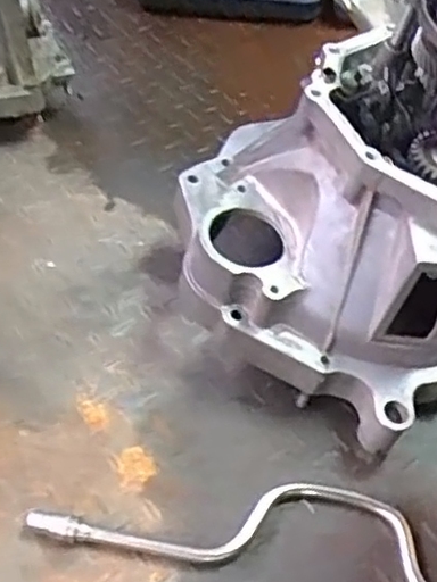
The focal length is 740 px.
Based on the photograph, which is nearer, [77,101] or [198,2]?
[77,101]

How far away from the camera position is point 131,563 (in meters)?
0.56

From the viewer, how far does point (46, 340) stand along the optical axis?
713mm

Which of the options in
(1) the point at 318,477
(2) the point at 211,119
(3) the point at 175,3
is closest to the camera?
(1) the point at 318,477

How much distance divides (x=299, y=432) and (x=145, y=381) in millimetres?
147

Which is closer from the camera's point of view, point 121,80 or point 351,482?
point 351,482

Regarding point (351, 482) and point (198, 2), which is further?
point (198, 2)

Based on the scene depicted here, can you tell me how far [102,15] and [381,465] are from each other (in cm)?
75.0

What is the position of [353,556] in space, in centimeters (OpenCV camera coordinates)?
(10.6, 20.9, 56.3)

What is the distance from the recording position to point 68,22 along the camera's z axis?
3.480ft

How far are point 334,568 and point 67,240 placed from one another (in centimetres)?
43.6

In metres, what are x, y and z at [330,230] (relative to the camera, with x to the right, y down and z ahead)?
(0.088, -0.047, 0.580)

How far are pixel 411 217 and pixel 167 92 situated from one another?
1.739ft

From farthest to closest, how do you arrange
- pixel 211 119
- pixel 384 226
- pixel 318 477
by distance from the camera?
pixel 211 119 → pixel 318 477 → pixel 384 226

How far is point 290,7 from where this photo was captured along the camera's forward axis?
3.581 feet

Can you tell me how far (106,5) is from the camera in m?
1.10

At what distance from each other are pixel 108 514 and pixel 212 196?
293 millimetres

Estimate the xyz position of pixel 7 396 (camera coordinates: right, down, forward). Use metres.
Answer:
(-0.186, 0.095, 0.674)

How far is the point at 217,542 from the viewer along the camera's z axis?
1.866ft

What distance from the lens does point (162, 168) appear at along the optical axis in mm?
890

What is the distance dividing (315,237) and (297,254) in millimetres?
28

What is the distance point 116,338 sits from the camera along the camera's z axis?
71.0cm

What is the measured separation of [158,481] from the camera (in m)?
0.61
